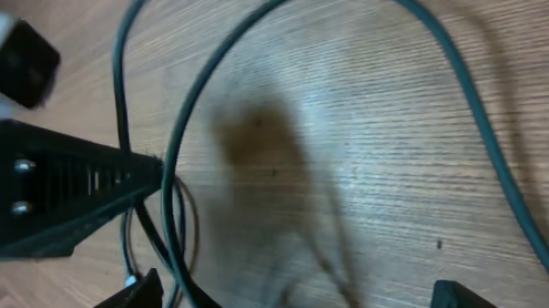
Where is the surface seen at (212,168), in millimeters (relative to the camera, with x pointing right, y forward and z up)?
(-46, 278, -12)

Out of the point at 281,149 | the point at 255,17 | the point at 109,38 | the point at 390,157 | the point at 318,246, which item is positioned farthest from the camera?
the point at 109,38

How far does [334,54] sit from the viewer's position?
0.21m

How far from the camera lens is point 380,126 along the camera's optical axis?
0.618ft

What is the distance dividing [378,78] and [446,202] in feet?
0.24

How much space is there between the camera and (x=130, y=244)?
0.35 metres

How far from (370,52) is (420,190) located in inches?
3.12

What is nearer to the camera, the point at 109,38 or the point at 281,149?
the point at 281,149

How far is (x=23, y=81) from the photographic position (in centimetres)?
21.7

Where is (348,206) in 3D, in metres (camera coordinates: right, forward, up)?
(0.042, 0.198, -0.030)

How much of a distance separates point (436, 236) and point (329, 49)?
121 mm

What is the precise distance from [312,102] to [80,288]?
0.37 meters

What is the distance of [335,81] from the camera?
0.687ft

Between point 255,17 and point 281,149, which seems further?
point 255,17

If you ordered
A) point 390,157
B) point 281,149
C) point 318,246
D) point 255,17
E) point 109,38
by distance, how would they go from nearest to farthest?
point 390,157 < point 318,246 < point 281,149 < point 255,17 < point 109,38

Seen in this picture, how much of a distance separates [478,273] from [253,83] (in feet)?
0.59

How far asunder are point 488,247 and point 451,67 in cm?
8.5

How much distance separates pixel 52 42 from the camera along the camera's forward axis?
1.717ft

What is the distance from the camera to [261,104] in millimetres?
248

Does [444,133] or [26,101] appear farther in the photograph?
[26,101]

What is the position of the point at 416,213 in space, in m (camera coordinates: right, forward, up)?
(0.071, 0.172, -0.029)

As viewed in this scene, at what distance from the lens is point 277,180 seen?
234 mm

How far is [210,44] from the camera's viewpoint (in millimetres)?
290
